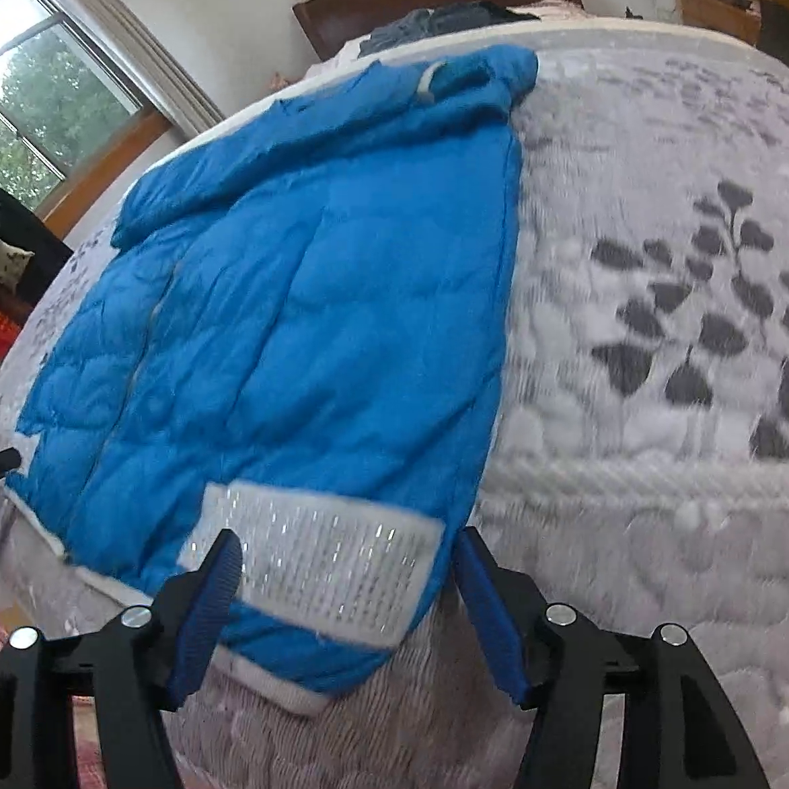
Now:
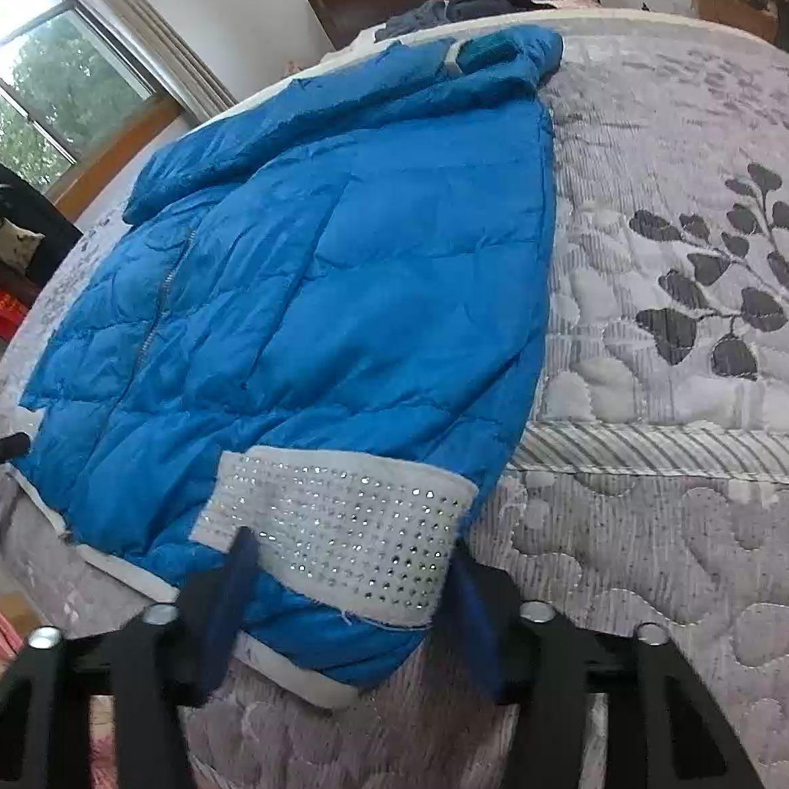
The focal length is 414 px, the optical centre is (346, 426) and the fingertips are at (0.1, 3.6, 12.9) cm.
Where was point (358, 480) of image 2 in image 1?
[328, 518]
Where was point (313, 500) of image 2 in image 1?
[287, 534]
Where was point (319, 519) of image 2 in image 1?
[294, 551]
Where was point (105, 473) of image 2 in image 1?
[100, 501]
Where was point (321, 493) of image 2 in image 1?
[294, 528]
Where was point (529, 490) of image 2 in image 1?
[482, 519]
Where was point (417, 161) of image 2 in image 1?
[387, 196]
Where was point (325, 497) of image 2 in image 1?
[299, 532]
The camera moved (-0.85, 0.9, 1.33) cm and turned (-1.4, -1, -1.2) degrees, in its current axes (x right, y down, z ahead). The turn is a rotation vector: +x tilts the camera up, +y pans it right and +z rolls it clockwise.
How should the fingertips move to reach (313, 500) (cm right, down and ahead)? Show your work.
Same point in image 1: (287, 534)
Lens distortion: too large to triangulate
Estimated depth: about 11.9 cm
Right of the camera = (x - centre x) * depth / focal length = (313 - 346) * 11.9 / 414 = -0.9 cm
Down from the camera = (y - centre y) * depth / focal length = (500 - 426) * 11.9 / 414 = 2.1 cm
Offset = (right, down, depth) - fingertips = (-0.9, 2.1, 11.9) - (0.1, 3.6, 12.9) = (-1.0, -1.5, -1.0) cm
Between the fingers? maybe
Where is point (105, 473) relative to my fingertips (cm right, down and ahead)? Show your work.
Same point in image 1: (100, 501)
Lens distortion: too large to triangulate
Estimated depth: about 18.5 cm
Right of the camera: about -12.4 cm
Down from the camera: about 2.4 cm
Offset = (right, down, depth) - fingertips = (-12.4, 2.4, 18.5) - (0.1, 3.6, 12.9) = (-12.5, -1.2, 5.6) cm
Between the fingers? no
